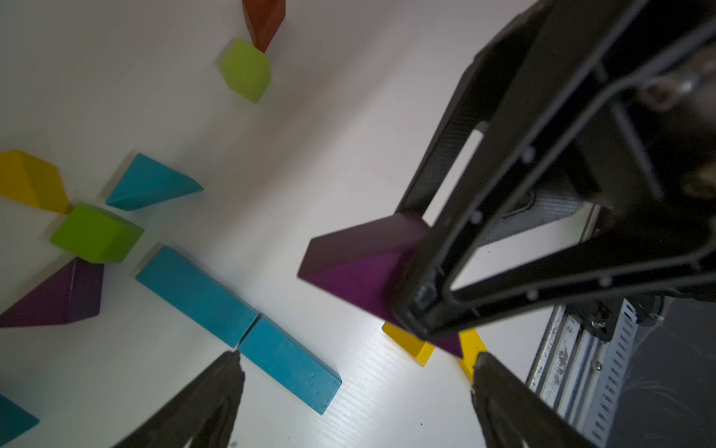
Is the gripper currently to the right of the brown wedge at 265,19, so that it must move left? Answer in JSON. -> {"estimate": true}
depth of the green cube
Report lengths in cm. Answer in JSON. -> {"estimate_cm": 21.6}
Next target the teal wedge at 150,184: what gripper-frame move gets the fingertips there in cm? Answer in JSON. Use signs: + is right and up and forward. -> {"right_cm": -15.4, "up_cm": 2.8, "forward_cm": 11.6}
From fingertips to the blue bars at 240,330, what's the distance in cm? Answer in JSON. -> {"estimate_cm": 14.7}
